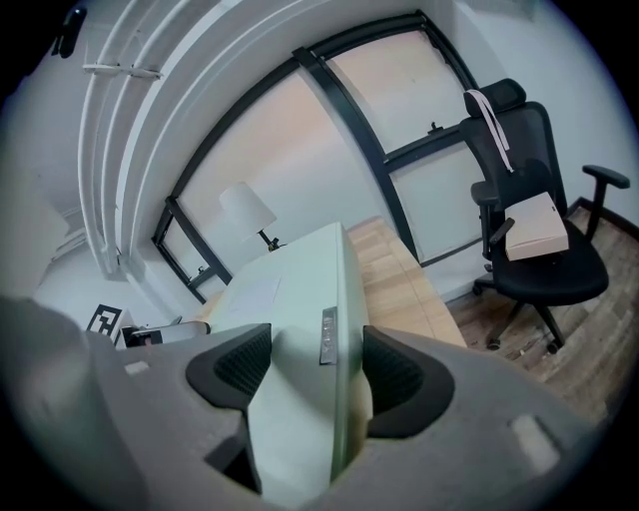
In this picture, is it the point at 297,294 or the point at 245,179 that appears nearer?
the point at 297,294

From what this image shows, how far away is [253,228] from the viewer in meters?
0.430

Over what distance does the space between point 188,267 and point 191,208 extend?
3.124ft

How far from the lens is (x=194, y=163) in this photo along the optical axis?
88.7 centimetres

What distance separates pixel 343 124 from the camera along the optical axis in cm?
68.3

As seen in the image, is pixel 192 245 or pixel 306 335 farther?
pixel 192 245

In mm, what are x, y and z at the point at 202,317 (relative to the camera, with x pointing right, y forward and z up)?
(-707, 752, -385)

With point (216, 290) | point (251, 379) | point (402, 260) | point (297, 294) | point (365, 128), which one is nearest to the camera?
point (251, 379)

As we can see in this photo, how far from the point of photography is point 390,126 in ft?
2.072

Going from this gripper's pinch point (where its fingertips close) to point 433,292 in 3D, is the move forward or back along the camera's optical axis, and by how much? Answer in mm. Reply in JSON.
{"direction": "forward", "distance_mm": 92}

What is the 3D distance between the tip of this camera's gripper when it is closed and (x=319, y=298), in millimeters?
22

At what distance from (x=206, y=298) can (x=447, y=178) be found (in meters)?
2.871

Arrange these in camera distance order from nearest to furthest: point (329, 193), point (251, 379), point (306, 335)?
point (251, 379)
point (306, 335)
point (329, 193)

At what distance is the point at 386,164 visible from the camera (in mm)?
708

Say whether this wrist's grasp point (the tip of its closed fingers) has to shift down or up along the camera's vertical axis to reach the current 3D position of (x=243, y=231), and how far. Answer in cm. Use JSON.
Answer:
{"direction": "up", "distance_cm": 12.6}

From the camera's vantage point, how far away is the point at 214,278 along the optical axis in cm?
153.8

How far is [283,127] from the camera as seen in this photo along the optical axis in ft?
2.427

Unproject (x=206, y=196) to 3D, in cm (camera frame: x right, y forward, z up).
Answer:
(-94.0, 105.6, 49.5)

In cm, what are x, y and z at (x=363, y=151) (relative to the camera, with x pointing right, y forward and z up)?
(24.3, 69.2, 55.0)

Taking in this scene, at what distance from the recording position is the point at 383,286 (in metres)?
0.274

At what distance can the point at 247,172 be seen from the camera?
0.912m

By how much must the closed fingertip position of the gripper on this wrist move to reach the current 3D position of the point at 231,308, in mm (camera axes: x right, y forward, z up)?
(-88, 40, -6)

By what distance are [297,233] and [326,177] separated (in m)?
0.435

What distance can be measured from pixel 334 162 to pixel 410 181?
0.460 m

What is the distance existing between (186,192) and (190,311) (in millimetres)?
2089

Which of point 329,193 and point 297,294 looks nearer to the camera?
point 297,294

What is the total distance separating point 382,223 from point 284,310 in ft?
1.628
